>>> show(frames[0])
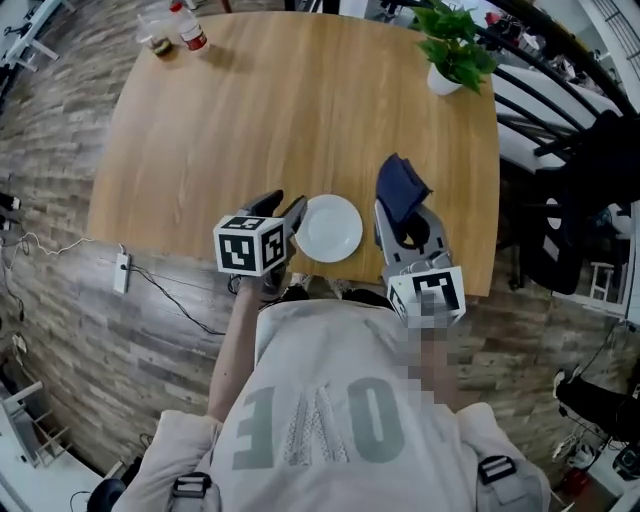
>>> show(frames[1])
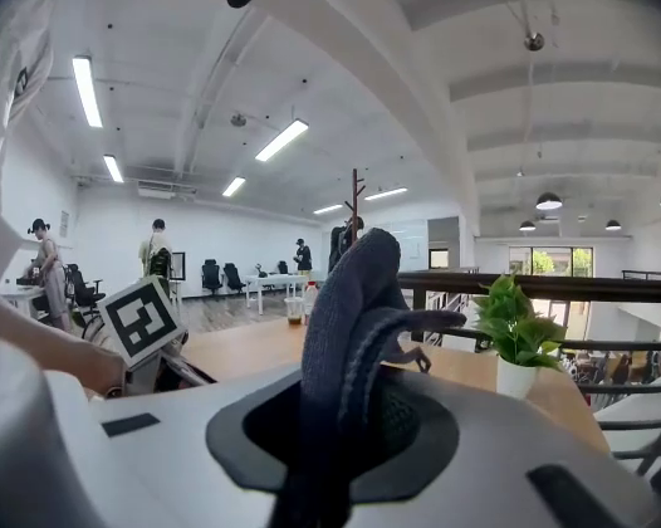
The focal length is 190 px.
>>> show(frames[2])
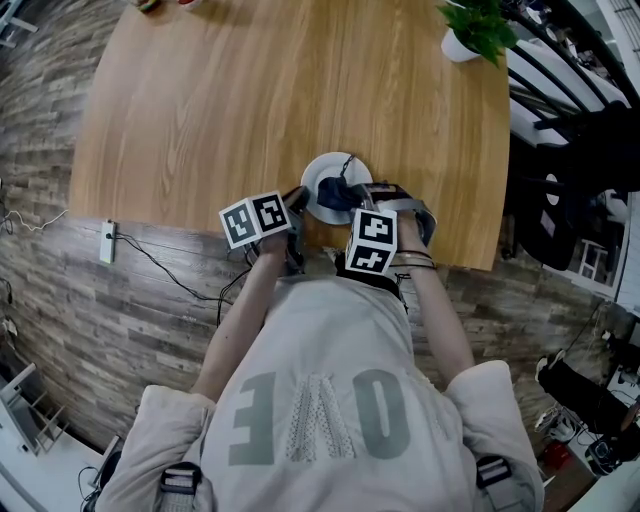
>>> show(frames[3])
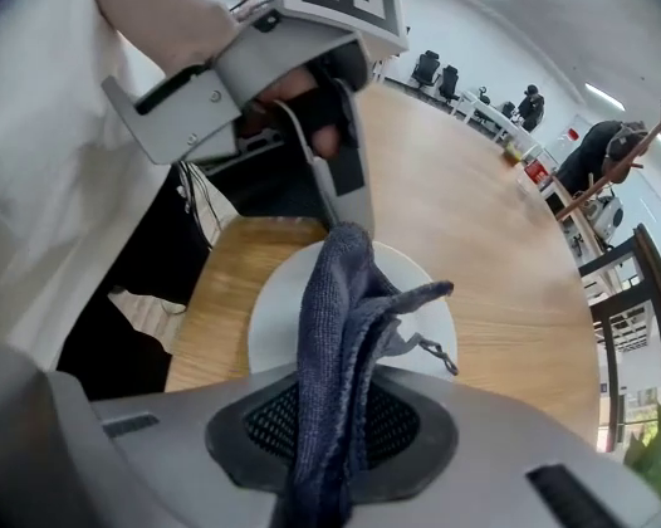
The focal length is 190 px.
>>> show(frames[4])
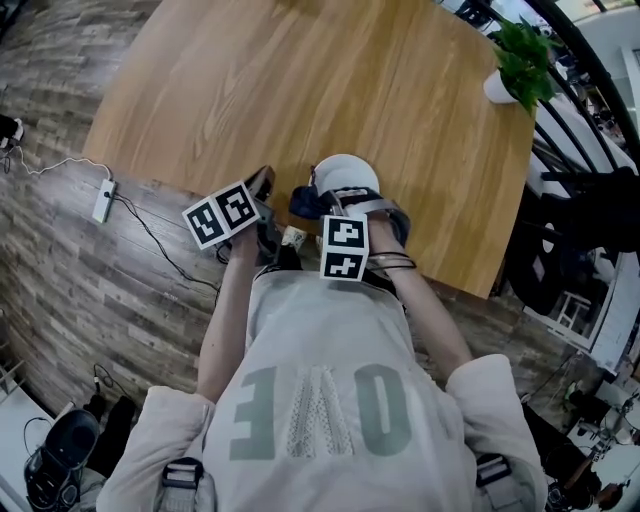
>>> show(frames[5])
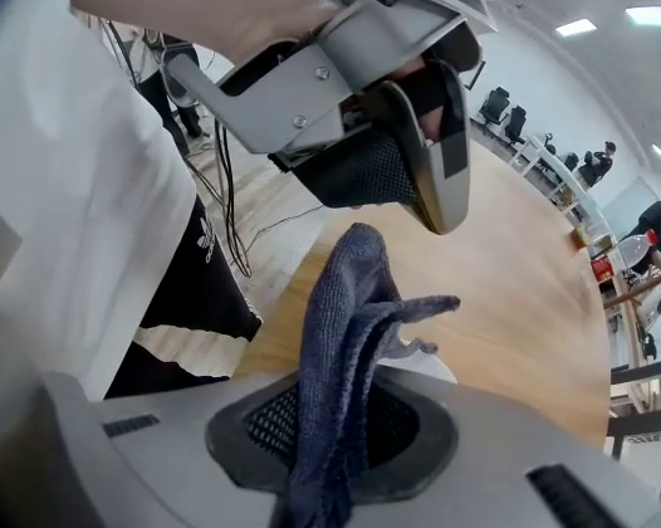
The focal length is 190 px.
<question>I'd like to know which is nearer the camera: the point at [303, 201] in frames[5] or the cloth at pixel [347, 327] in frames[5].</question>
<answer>cloth at pixel [347, 327] in frames[5]</answer>
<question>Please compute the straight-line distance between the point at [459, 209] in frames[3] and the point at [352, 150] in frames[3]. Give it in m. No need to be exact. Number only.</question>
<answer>0.2</answer>
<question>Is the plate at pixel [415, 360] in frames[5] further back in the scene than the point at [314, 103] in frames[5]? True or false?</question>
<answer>True</answer>
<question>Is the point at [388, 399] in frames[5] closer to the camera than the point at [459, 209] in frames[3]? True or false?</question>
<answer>True</answer>
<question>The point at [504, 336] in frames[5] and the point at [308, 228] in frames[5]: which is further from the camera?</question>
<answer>point at [308, 228] in frames[5]</answer>
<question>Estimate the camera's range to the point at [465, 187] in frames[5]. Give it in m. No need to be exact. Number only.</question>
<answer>0.1</answer>
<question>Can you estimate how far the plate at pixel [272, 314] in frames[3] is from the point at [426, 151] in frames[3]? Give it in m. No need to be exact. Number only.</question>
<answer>0.4</answer>
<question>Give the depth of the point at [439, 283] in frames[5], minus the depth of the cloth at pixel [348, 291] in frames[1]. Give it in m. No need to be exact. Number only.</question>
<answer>0.1</answer>
